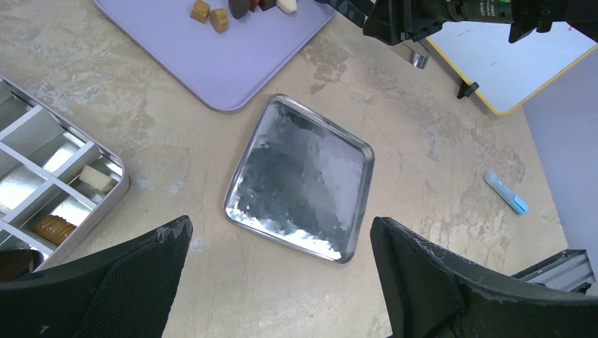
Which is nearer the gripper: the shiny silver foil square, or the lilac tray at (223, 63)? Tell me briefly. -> It would be the shiny silver foil square.
